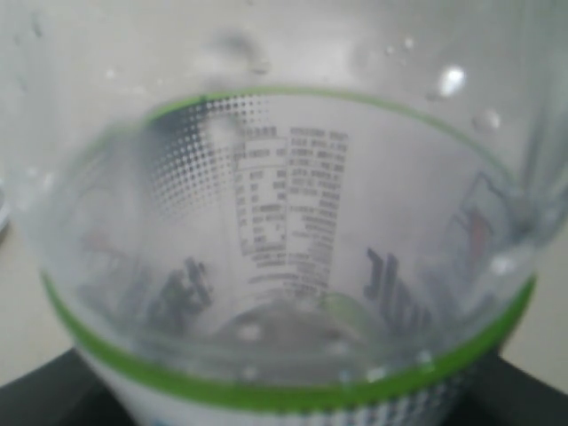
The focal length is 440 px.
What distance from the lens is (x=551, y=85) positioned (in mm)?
345

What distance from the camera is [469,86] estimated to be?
0.35 metres

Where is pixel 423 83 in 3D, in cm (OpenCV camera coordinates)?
(11.5, -8.9, 35.7)

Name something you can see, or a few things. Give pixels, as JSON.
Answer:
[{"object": "bottle", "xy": [284, 222]}]

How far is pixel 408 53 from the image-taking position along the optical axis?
1.265ft

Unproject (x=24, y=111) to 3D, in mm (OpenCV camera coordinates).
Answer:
(-215, -68, 368)

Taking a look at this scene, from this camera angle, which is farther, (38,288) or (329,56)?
(329,56)

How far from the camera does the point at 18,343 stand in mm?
222

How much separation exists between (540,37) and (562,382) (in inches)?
12.15

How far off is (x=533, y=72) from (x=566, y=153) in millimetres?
94

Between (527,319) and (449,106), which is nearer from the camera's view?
(527,319)

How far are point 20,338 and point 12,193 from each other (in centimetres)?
11.9

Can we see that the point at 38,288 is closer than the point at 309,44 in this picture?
Yes

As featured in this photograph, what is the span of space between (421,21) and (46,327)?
0.38 meters

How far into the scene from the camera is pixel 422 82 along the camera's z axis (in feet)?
1.18

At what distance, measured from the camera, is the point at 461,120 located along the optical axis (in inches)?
12.89

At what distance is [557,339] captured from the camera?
208mm

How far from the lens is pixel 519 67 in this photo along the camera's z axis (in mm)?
362
